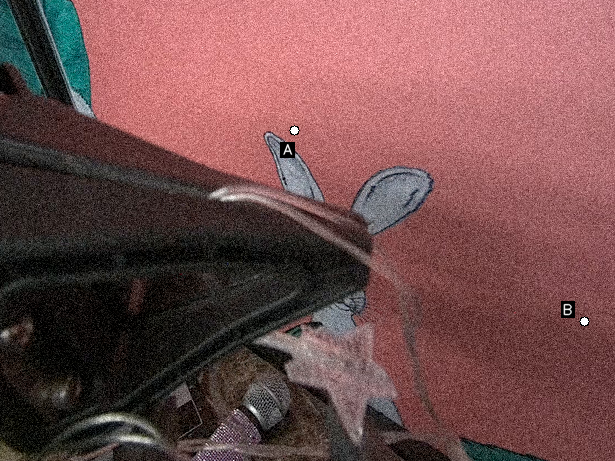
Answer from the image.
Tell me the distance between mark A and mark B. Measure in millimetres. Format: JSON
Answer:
{"value_mm": 255}
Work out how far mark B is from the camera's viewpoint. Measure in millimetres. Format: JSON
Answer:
{"value_mm": 292}
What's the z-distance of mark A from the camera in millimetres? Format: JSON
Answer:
{"value_mm": 354}
